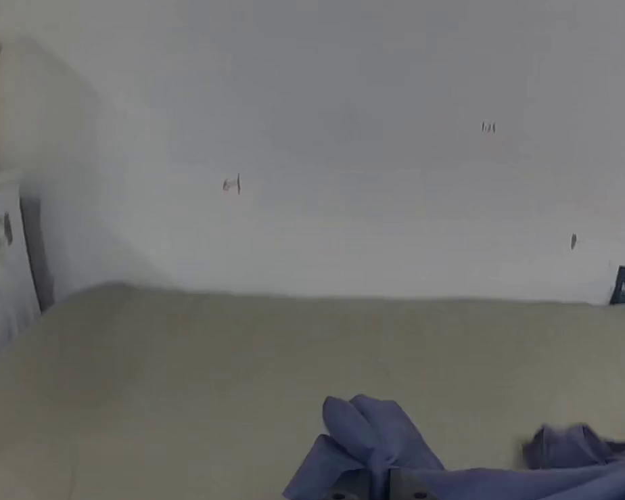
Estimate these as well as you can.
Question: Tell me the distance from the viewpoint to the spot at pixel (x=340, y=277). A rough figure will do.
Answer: 102 centimeters.

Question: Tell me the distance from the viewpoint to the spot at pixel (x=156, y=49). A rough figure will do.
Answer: 89 centimeters.

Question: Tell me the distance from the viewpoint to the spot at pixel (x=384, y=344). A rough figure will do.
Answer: 70 centimeters.

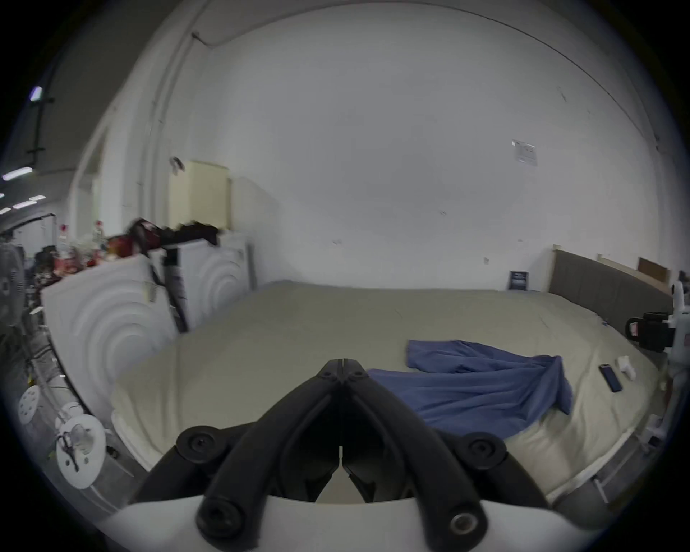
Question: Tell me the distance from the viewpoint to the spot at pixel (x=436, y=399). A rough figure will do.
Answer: 38 centimeters.

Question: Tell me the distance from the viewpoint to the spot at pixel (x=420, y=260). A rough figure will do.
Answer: 119 centimeters.

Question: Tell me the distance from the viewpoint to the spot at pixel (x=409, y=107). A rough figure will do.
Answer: 95 centimeters.

